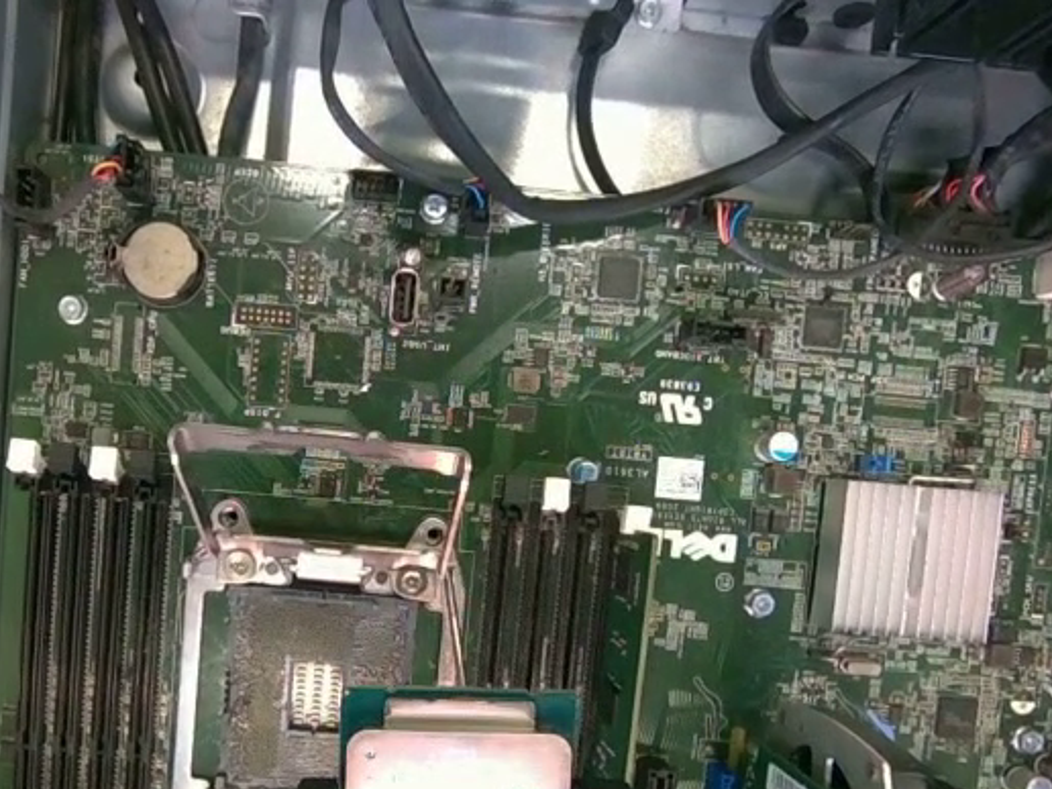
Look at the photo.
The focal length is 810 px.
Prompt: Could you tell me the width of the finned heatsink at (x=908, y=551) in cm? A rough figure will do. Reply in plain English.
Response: It measures about 5 centimetres.

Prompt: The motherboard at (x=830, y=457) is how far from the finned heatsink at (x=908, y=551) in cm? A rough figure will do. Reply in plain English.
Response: 3 centimetres

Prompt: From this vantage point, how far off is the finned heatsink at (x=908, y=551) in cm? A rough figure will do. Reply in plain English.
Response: Estimated at 22 centimetres.

